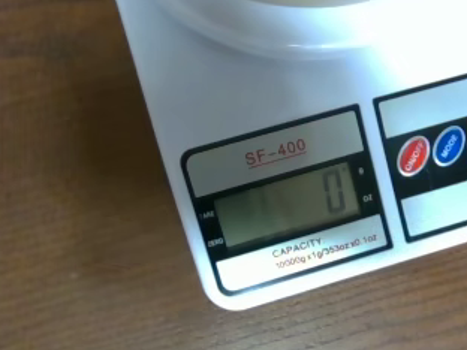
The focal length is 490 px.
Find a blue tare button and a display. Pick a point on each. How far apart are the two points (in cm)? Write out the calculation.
Blue tare button: at (448, 147), depth ≈ 18.4 cm
Display: at (282, 208), depth ≈ 18.0 cm
Offset across the image ≈ 6.7 cm
Depth offset = 18.4 − 18.0 = 0.4 cm
Distance = √(offset across the image² + depth offset²) = √(6.7² + 0.4²) = 6.7 cm
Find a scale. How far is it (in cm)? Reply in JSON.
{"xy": [358, 118], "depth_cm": 17.9}
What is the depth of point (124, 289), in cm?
19.3
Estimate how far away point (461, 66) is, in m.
0.18
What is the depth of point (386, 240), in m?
0.19
